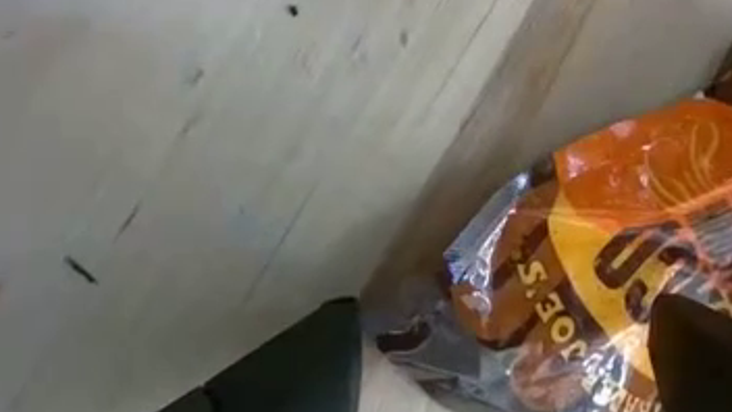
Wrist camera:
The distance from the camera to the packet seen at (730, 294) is 101 mm.
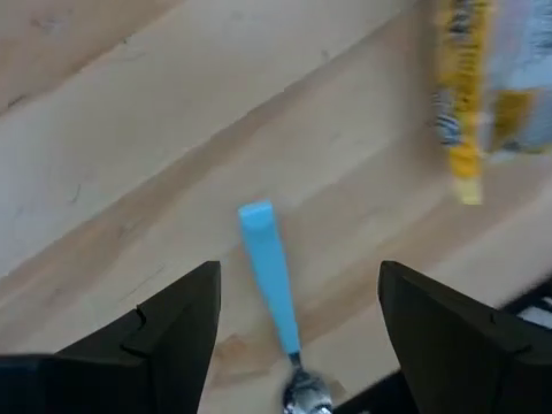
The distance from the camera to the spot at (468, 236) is 203 mm.
